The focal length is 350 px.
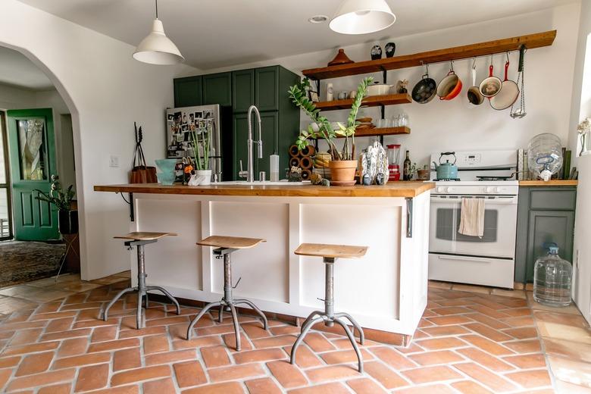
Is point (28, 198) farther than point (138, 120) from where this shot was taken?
Yes

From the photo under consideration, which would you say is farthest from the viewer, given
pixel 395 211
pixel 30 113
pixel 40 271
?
pixel 30 113

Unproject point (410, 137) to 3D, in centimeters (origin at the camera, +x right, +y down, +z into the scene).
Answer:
(131, -68, 404)

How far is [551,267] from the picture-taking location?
3016mm

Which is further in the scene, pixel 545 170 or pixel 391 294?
pixel 545 170

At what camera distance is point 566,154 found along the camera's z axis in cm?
321

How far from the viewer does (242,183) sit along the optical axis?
282cm

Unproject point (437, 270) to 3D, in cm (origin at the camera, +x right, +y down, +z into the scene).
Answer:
(139, 72, 345)

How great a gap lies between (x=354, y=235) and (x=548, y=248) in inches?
77.6

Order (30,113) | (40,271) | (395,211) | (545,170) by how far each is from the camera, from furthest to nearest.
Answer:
(30,113) → (40,271) → (545,170) → (395,211)

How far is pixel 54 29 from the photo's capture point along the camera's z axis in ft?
11.0

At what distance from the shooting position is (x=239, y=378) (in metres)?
1.79

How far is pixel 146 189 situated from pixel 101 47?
87.6 inches

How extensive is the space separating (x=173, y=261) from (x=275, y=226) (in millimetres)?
970

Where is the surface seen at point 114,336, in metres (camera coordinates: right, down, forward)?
(-1.16, 0.90, 2.27)

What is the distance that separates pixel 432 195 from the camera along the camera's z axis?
3.44 m

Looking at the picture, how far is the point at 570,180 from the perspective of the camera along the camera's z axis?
9.73 ft

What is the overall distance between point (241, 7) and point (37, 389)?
10.3 feet

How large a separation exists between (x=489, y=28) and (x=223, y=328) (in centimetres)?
379

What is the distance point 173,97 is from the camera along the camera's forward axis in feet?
15.8

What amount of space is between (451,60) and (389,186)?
2388 millimetres

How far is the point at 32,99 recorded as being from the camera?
6242mm

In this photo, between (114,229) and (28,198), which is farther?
(28,198)
